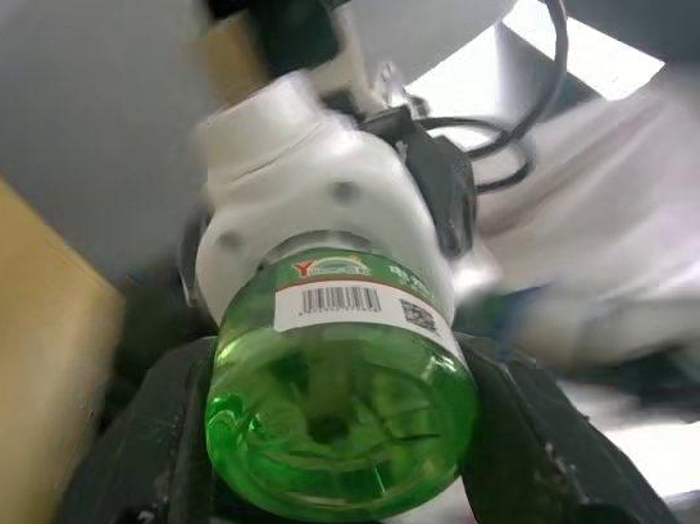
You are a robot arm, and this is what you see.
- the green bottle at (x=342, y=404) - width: 0.039 metres
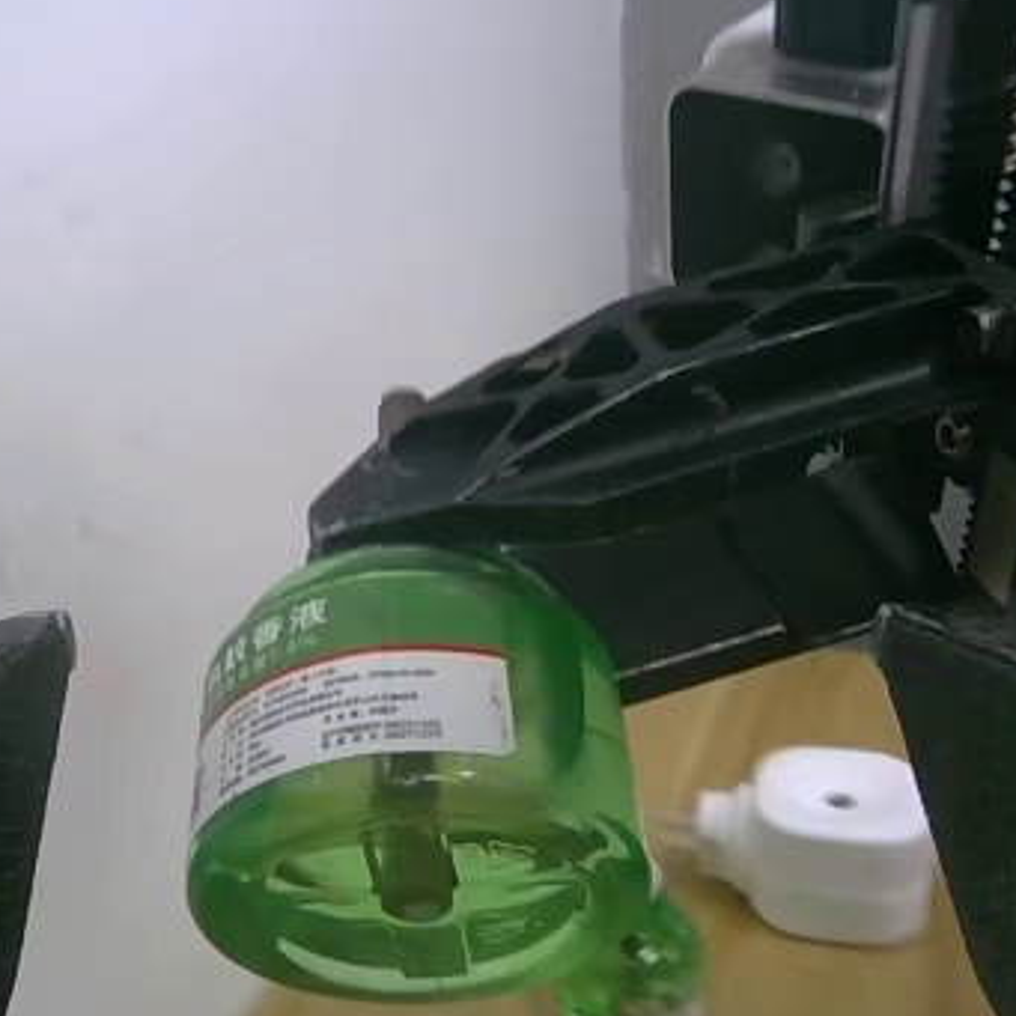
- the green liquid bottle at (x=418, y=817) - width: 0.041 metres
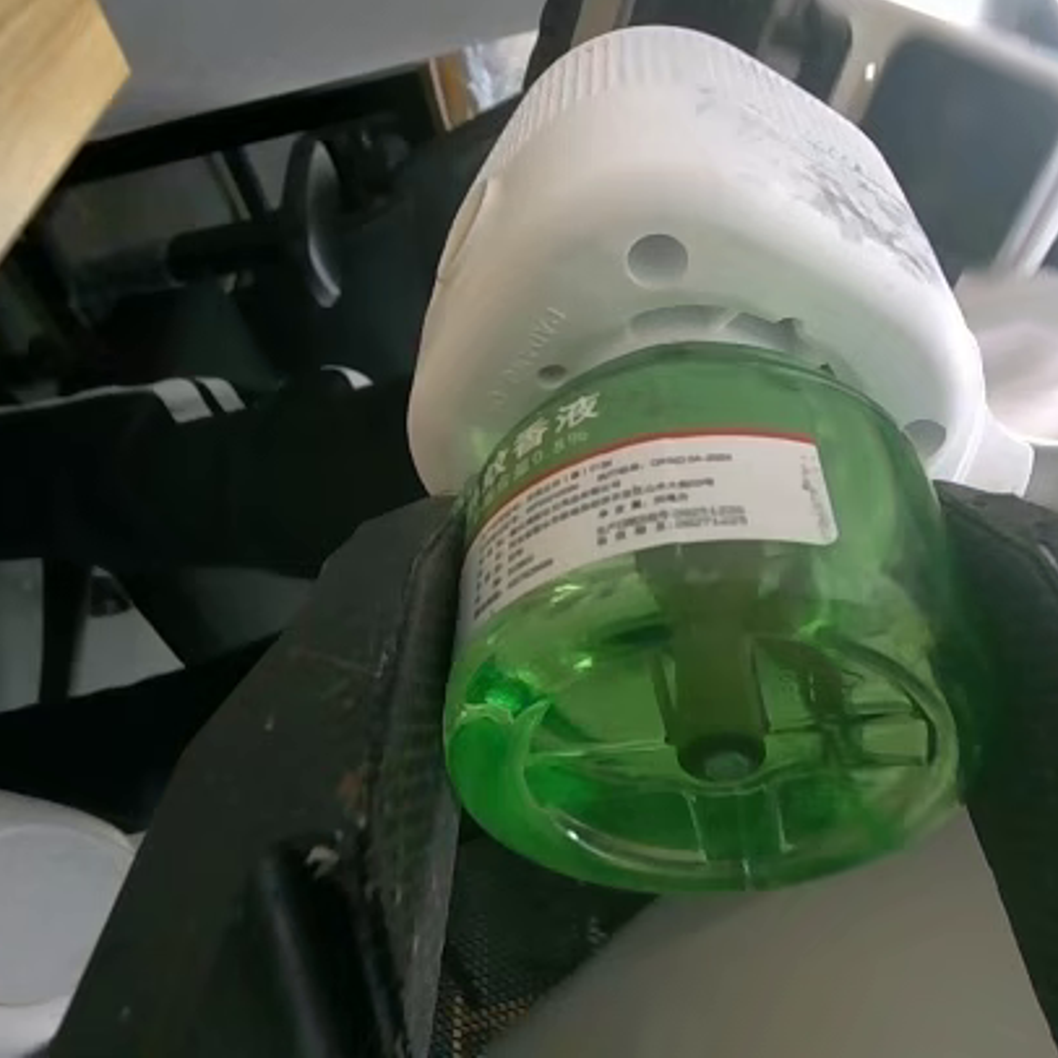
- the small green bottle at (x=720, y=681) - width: 0.035 metres
